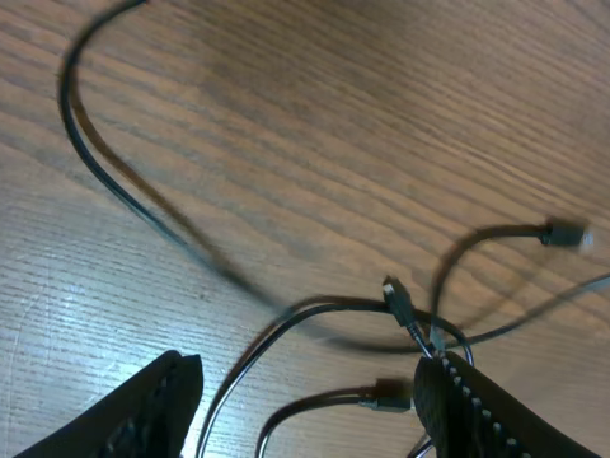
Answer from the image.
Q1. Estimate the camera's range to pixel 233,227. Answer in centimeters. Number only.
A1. 22.2

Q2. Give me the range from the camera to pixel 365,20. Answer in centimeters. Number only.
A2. 22.2

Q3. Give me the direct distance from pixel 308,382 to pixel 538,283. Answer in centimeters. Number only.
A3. 17.2

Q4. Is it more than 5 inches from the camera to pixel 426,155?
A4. Yes

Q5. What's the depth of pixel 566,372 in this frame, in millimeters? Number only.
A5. 302

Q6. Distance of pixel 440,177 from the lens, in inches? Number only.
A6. 9.8

